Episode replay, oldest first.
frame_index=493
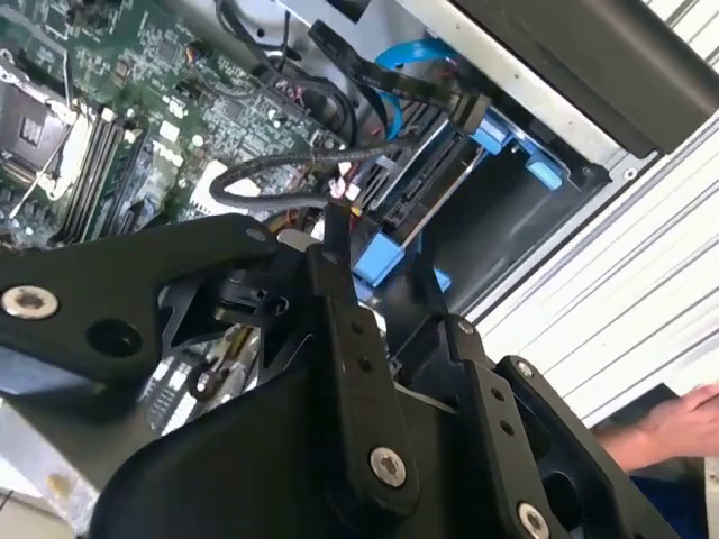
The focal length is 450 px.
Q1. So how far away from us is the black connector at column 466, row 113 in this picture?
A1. The camera sees the black connector at column 466, row 113 at a depth of 0.159 metres.

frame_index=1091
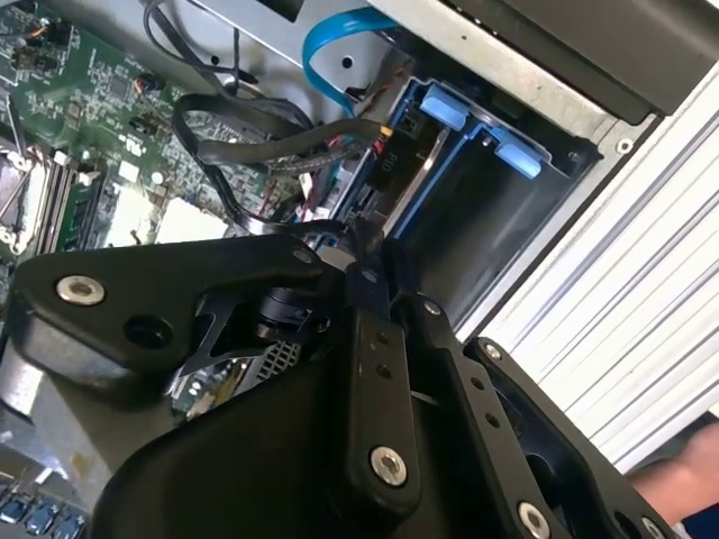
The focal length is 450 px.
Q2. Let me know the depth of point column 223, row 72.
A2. Along the camera's viewing axis, point column 223, row 72 is 0.289 metres out.

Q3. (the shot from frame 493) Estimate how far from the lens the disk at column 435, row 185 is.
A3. The disk at column 435, row 185 sits 0.210 metres from the camera.

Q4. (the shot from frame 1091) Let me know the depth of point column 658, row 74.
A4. By my estimate, point column 658, row 74 is 0.131 metres from the camera.

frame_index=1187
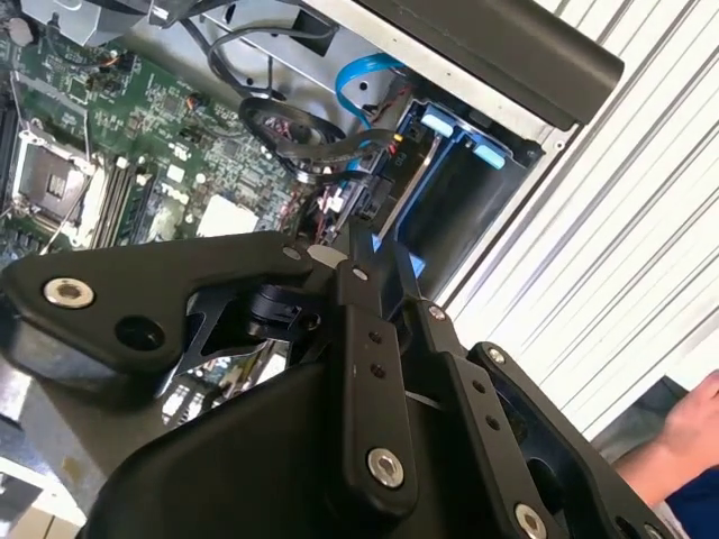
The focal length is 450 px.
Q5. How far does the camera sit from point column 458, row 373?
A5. From the lens, point column 458, row 373 is about 0.093 metres away.

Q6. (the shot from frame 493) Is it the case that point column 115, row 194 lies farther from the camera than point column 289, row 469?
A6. Yes.

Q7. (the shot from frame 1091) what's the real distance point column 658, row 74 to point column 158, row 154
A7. Between point column 658, row 74 and point column 158, row 154, the distance is 0.295 metres.

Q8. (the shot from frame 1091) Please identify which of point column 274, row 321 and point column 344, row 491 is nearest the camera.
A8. In the comparison between point column 274, row 321 and point column 344, row 491, the closer to the camera is point column 344, row 491.

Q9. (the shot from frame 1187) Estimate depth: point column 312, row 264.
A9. The distance between the lens and point column 312, row 264 is 0.117 metres.

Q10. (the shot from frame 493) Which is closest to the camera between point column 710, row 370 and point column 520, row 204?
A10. Of point column 710, row 370 and point column 520, row 204, the one in front from the camera's view is point column 520, row 204.

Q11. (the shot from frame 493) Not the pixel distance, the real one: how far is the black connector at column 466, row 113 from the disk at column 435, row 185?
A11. distance from the black connector at column 466, row 113 to the disk at column 435, row 185 is roughly 0.054 metres

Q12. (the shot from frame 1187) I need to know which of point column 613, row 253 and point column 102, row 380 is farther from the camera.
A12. Of point column 613, row 253 and point column 102, row 380, the more remote from the camera is point column 613, row 253.

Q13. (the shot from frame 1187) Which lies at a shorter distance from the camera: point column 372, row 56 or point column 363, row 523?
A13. From the camera's viewpoint, the closer of point column 372, row 56 and point column 363, row 523 is point column 363, row 523.

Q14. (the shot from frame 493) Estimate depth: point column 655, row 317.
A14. Along the camera's viewing axis, point column 655, row 317 is 0.394 metres out.

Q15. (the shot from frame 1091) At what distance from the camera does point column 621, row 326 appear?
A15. From the lens, point column 621, row 326 is about 0.353 metres away.

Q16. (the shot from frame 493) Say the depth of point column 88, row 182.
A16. Along the camera's viewing axis, point column 88, row 182 is 0.363 metres out.

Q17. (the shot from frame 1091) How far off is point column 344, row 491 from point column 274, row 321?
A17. The vector from point column 274, row 321 to point column 344, row 491 has a length of 0.057 metres.

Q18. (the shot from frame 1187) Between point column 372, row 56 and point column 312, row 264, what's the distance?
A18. distance from point column 372, row 56 to point column 312, row 264 is roughly 0.135 metres

